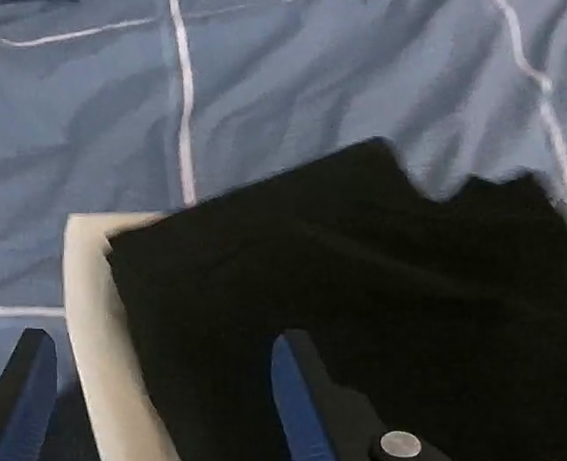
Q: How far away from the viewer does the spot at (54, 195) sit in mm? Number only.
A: 399
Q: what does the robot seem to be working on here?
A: handling or folding cloth
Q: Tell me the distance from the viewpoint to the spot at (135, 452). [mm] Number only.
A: 185
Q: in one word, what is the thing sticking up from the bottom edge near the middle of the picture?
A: gripper
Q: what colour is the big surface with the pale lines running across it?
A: it's a greyish blue.
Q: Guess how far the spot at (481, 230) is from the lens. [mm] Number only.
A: 176
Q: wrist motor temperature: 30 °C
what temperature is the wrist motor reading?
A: the wrist motor is reading 30 °C.
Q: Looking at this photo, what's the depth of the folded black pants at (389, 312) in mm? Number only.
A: 175
